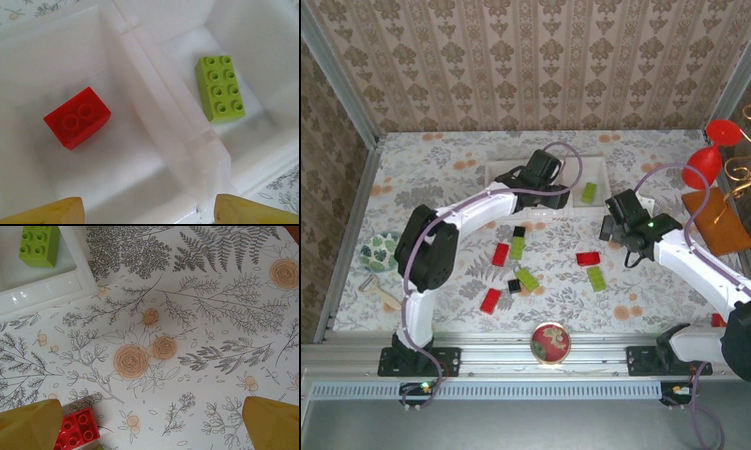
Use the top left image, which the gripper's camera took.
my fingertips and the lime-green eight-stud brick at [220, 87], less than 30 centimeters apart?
Yes.
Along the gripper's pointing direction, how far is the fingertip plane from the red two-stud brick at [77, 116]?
Something like 0.095 meters.
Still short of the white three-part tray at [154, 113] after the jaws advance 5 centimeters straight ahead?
Yes.
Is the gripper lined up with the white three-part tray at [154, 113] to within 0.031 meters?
Yes.
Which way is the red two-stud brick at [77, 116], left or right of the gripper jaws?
Left, judging by the image.
